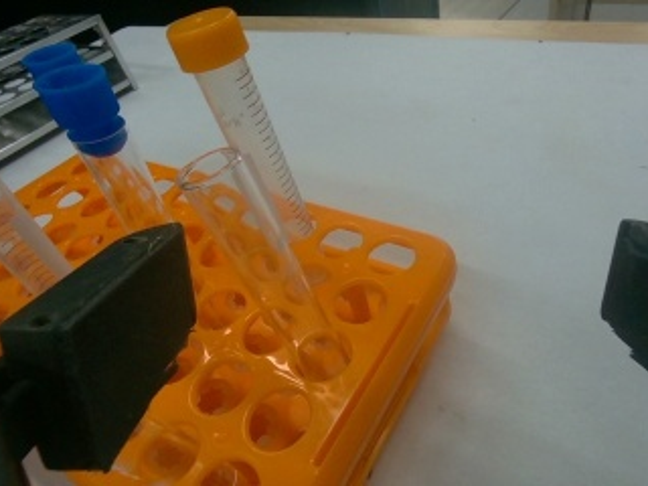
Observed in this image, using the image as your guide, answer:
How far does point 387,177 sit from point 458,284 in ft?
0.318

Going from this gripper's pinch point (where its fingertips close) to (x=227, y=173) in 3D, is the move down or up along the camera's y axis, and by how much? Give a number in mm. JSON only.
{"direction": "up", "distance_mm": 23}

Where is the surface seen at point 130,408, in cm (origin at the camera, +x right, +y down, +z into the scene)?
(-3.0, 2.6, 7.2)

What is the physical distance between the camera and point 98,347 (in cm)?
6.6

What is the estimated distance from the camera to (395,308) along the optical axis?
0.462ft

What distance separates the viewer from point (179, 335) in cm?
8.6

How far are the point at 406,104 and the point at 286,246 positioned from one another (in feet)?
0.845

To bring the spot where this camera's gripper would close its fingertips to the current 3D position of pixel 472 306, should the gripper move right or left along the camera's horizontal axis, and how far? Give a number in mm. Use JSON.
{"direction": "right", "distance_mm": 47}

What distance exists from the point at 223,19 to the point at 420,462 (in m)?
0.154

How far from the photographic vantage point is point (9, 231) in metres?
0.155

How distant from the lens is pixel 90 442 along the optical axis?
0.065 m

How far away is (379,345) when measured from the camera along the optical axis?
0.434ft

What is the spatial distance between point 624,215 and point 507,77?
0.565 ft

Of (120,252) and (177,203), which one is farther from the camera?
(177,203)

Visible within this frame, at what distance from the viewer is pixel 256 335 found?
151 millimetres

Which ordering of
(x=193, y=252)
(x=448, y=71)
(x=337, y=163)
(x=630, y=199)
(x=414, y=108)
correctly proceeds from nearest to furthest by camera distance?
1. (x=193, y=252)
2. (x=630, y=199)
3. (x=337, y=163)
4. (x=414, y=108)
5. (x=448, y=71)

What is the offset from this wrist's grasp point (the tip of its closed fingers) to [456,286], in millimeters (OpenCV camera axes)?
(42, 12, 89)

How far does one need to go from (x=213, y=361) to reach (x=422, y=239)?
0.083m

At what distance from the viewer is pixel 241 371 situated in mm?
141

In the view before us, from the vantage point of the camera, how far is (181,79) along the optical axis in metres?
0.474

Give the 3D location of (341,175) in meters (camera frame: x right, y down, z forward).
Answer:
(0.012, -0.044, 0.286)

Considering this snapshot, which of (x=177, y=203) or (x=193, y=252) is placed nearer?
(x=193, y=252)

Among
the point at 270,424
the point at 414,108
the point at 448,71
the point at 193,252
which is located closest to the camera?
the point at 270,424

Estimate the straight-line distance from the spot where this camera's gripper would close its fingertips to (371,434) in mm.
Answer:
49

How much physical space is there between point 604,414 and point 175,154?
329 millimetres

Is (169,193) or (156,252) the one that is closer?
(156,252)

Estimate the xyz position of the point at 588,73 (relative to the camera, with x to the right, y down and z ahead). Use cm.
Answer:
(19.7, -12.6, 30.9)
